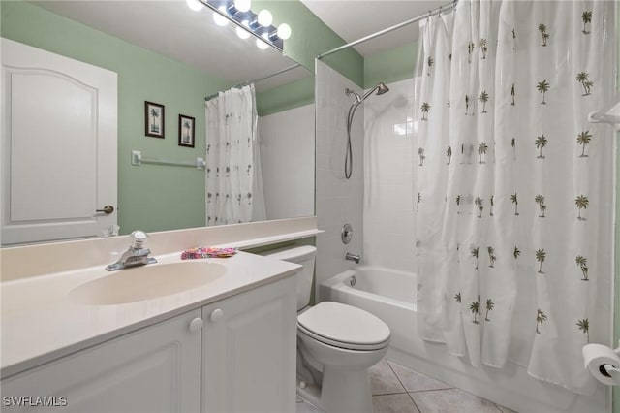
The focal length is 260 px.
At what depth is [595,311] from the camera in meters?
1.16

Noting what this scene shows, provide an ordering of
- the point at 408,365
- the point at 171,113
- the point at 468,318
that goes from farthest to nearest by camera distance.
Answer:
the point at 408,365 → the point at 468,318 → the point at 171,113

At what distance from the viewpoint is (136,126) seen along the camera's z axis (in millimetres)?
1033

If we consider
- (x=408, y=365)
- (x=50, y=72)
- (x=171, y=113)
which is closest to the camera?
(x=50, y=72)

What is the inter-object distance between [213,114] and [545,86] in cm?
161

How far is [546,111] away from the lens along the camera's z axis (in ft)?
4.12

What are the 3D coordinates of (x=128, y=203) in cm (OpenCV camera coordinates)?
(-71, -1, 102)

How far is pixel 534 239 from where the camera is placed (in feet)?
4.14

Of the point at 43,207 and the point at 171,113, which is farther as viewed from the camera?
the point at 171,113

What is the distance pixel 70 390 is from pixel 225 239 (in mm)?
862

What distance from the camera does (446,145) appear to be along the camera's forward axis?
1480mm

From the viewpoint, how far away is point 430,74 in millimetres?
1563

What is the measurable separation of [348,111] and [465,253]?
4.71 ft

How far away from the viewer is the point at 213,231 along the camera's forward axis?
1265 millimetres

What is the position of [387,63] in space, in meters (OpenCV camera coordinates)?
(0.69, -1.26, 2.31)

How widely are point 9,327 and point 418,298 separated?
166 centimetres

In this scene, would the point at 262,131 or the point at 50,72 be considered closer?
the point at 50,72

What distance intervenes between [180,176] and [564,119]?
180 cm

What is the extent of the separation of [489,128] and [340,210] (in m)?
1.16

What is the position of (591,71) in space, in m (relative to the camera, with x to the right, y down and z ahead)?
(1.22, -0.59, 1.14)

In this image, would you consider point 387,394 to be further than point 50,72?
Yes

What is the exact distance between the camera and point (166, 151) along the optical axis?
113 cm

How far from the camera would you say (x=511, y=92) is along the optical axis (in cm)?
129
